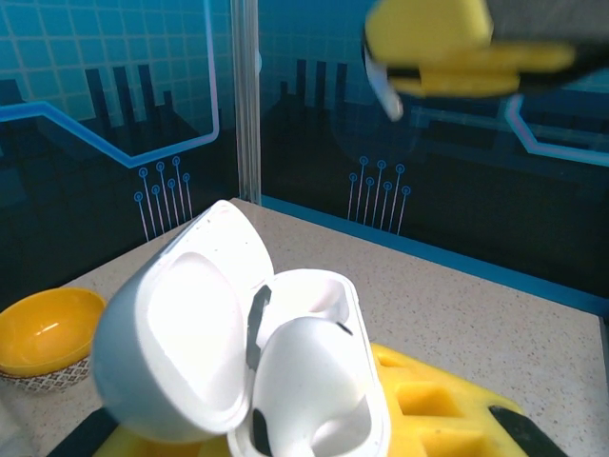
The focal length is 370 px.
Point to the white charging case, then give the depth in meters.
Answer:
[181, 333], 0.052 meters

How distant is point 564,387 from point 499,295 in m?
0.17

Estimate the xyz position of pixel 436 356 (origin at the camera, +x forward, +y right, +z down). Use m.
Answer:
(0.465, 0.166, 0.162)

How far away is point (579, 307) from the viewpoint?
22.60 inches

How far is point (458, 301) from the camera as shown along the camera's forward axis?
559 millimetres

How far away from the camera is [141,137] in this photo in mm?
618

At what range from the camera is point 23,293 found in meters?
0.52

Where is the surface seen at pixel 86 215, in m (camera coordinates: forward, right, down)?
(0.572, -0.340, -0.019)

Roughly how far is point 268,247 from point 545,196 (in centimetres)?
46.4

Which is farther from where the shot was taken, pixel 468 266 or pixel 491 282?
pixel 468 266

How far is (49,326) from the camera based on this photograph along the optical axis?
1.379ft

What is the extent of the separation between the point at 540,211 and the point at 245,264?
0.65 meters

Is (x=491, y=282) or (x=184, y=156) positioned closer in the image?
(x=491, y=282)

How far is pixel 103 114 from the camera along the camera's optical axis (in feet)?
1.81

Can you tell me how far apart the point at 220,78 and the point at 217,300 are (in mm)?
749

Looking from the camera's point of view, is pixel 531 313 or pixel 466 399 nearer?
pixel 466 399

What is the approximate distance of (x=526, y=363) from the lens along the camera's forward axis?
1.506 feet

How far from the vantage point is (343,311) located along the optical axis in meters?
0.08
